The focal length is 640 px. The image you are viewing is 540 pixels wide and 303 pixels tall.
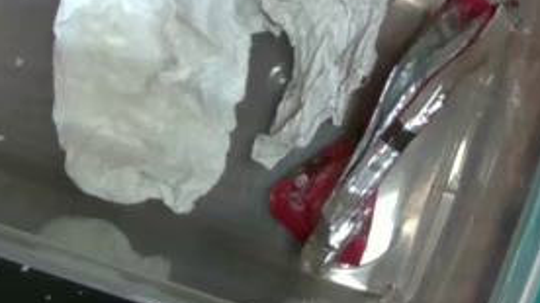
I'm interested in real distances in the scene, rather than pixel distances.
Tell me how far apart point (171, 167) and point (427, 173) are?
0.12 metres

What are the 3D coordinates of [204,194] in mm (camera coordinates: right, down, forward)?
(-28, 19, 286)

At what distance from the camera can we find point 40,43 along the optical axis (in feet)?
0.95

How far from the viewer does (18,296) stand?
0.941ft

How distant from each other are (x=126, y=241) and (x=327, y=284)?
9.1 cm

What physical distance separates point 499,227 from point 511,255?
9.4cm

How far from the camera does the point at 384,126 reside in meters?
0.27

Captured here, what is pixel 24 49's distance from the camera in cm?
28.8

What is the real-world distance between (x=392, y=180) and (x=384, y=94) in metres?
0.04

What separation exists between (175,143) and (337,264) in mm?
89

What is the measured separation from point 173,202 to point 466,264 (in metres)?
0.14

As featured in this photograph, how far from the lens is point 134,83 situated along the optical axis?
0.28m

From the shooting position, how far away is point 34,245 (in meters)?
0.19

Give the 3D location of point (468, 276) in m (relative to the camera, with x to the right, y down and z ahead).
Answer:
(0.093, 0.059, 0.289)

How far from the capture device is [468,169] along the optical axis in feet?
0.96

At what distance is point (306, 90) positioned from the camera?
0.897 feet

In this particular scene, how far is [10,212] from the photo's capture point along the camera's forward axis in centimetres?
27.7

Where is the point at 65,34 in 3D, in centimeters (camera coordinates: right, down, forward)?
(-8.5, -4.9, 27.7)
